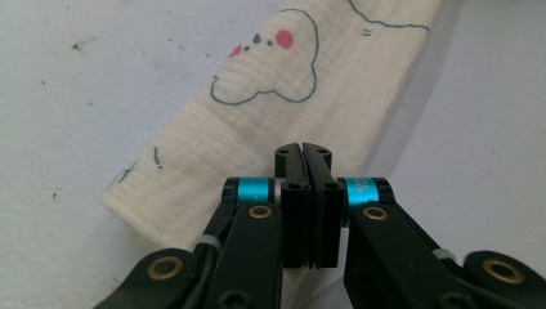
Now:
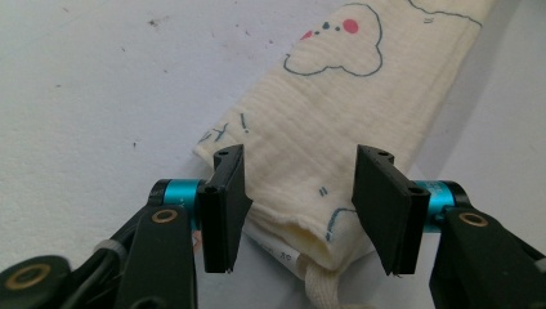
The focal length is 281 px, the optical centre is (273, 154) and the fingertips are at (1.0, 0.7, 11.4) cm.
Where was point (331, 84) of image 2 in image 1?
[263, 113]
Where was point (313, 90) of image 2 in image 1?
[244, 123]
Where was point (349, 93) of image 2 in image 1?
[282, 123]
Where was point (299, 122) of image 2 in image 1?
[227, 156]
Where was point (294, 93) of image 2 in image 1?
[222, 127]
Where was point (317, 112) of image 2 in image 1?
[249, 148]
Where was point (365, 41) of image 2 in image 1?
[300, 59]
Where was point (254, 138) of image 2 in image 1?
[170, 174]
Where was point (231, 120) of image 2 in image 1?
[142, 156]
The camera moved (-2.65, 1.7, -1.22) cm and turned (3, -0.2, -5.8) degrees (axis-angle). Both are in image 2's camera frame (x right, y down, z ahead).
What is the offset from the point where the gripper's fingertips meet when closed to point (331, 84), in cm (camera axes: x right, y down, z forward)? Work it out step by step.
Match in image 1: (263, 113)
Lens distortion: small
Corrected for the turn = (263, 113) rotated by (-3, 0.2, 5.8) degrees = (267, 127)
Disparity in x = 267 - 331 = -64 px
Pixels from centre = 267 - 273 = -6 px
Depth = (focal length · move right - pixels from centre · move ahead) / disparity = (281 · (-2.65) - (-6) · (-1.22)) / (-64) = (-744.65 - 7.32) / (-64) = -751.97 / (-64) = 11.7 cm
Right of the camera = (x - centre x) · depth / focal length = (331 - 273) · 11.7 / 281 = 2.4 cm
Down from the camera = (y - centre y) · depth / focal length = (84 - 154) · 11.7 / 281 = -2.9 cm
From the fingertips = (right, down, depth) - fingertips = (2.4, -2.9, 11.7) - (1.0, 0.7, 11.4) = (1.4, -3.6, 0.3) cm
Between the fingers? no
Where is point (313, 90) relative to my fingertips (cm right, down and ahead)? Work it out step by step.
Match in image 1: (244, 123)
Lens distortion: small
Corrected for the turn = (244, 123) rotated by (-3, 0.2, 5.8) degrees = (248, 135)
Disparity in x = 248 - 313 = -65 px
Pixels from centre = 248 - 273 = -25 px
Depth = (focal length · move right - pixels from centre · move ahead) / disparity = (281 · (-2.65) - (-25) · (-1.22)) / (-65) = (-744.65 - 30.5) / (-65) = -775.15 / (-65) = 11.9 cm
Right of the camera = (x - centre x) · depth / focal length = (313 - 273) · 11.9 / 281 = 1.7 cm
Down from the camera = (y - centre y) · depth / focal length = (90 - 154) · 11.9 / 281 = -2.7 cm
From the fingertips = (right, down, depth) - fingertips = (1.7, -2.7, 11.9) - (1.0, 0.7, 11.4) = (0.7, -3.4, 0.5) cm
Between the fingers? no
